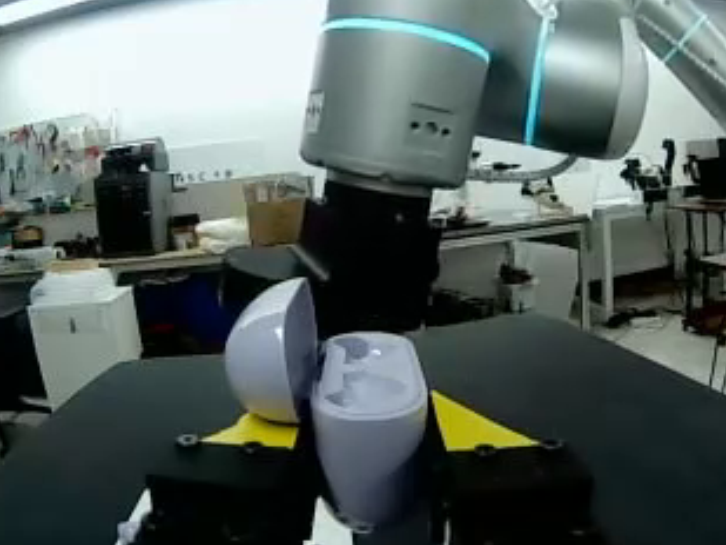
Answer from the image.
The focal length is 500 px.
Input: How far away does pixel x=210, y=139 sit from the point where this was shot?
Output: Seen from the camera, pixel x=210, y=139 lies at a depth of 2.99 m.
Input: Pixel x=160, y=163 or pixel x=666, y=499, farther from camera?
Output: Of pixel x=160, y=163 and pixel x=666, y=499, the one sitting further away is pixel x=160, y=163.
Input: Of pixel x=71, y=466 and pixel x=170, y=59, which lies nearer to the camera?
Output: Between pixel x=170, y=59 and pixel x=71, y=466, the nearer to the camera turns out to be pixel x=71, y=466.
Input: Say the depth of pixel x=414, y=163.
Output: The estimated depth of pixel x=414, y=163 from the camera is 0.24 m.
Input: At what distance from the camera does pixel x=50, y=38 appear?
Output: Relative to the camera, pixel x=50, y=38 sits at a depth of 2.84 m.
